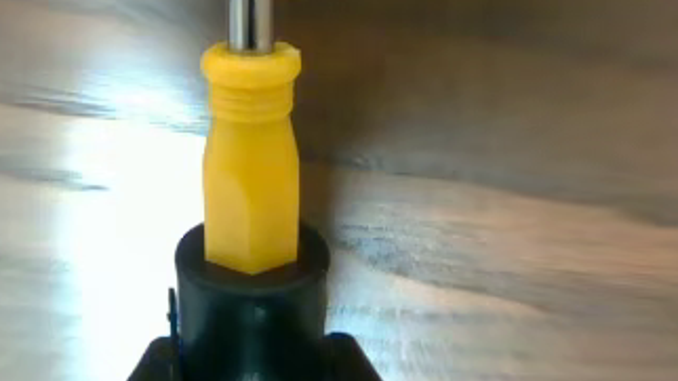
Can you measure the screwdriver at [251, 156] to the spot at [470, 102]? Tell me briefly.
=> Somewhere around 4.7 centimeters.
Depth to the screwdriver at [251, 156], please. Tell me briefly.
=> Roughly 7.8 centimeters from the viewpoint.
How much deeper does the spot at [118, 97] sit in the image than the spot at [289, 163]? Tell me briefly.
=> 2.8 centimeters behind.
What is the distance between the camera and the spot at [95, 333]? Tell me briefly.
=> 12.9 centimeters, roughly.
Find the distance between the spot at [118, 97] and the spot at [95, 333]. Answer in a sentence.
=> They're about 4.9 centimeters apart.
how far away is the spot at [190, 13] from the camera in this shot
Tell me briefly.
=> Roughly 10.4 centimeters from the viewpoint.
